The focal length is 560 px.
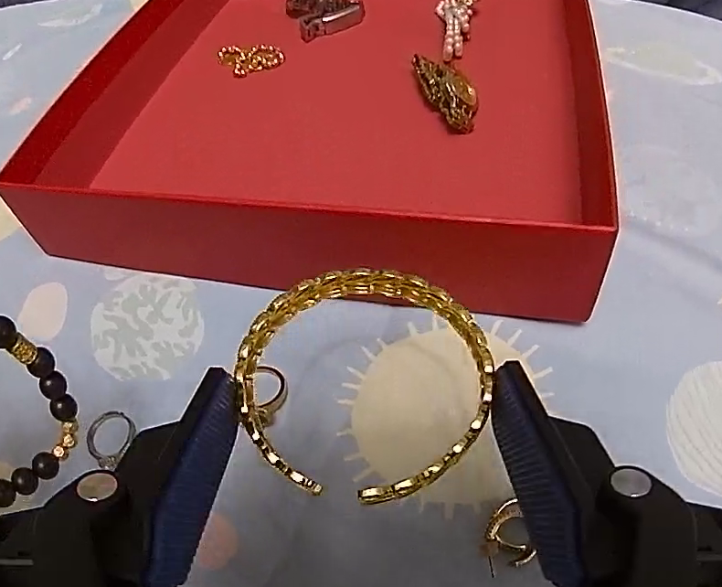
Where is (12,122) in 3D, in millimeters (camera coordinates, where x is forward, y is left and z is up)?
(313, 236, 108)

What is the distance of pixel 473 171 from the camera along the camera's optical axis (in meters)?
0.229

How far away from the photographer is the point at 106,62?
255 millimetres

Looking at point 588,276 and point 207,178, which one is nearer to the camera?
point 588,276

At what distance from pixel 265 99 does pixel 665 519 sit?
0.269 m

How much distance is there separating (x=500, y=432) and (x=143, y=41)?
0.284m

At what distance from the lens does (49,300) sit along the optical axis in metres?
0.223

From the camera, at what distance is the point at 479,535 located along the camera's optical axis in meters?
0.154

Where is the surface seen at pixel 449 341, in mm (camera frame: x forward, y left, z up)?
(190, -30, -17)

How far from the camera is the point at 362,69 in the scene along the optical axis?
11.17 inches

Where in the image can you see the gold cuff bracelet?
[369,357]

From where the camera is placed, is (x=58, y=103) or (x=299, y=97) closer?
(x=58, y=103)

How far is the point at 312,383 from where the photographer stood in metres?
0.189

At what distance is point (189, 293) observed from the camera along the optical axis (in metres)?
0.214

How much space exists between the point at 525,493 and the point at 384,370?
95mm

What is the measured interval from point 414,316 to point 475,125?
0.337ft

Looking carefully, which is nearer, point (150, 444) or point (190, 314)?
point (150, 444)

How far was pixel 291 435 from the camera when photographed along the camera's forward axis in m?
0.179
